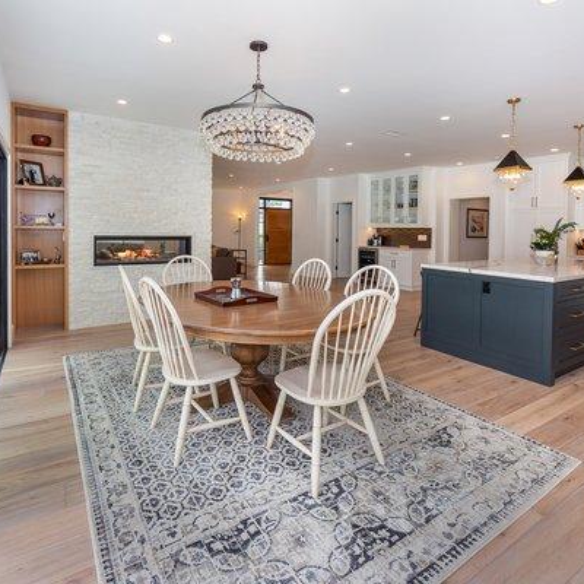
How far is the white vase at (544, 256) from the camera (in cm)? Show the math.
Endpoints: (532, 257), (556, 258)
Physical size: about 25.2 cm
Size in the image = sqrt((556 - 532)^2 + (258 - 257)^2) = 24 px
Focal length: about 440 px
Distance = focal length * physical size / size in the image = 440 * 25.2 / 24 = 462.0 cm
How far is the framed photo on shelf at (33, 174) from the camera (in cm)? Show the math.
Endpoints: (18, 176), (44, 176)
Physical size: about 30.3 cm
Size in the image = 44 - 18 = 26 px
Distance = focal length * physical size / size in the image = 440 * 30.3 / 26 = 512.8 cm
